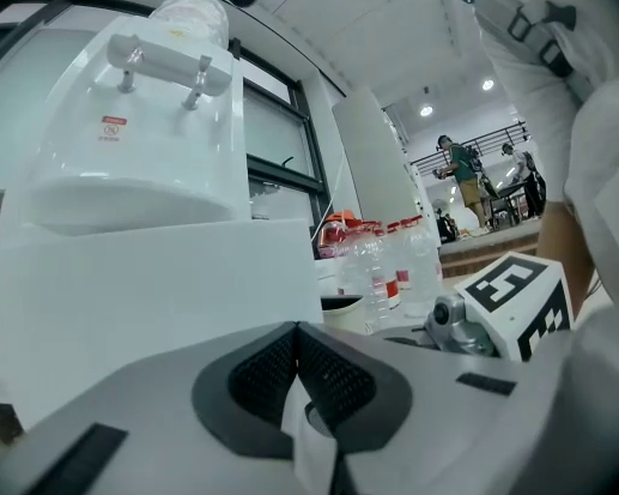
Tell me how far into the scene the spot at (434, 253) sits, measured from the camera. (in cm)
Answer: Around 84.2 centimeters
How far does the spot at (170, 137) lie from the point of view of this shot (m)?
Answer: Around 0.188 meters
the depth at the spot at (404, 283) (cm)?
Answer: Around 86.2 centimeters
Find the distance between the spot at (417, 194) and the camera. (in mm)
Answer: Around 1305 millimeters
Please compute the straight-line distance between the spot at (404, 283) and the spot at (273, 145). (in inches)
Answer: Around 51.6 inches
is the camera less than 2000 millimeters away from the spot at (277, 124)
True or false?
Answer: True
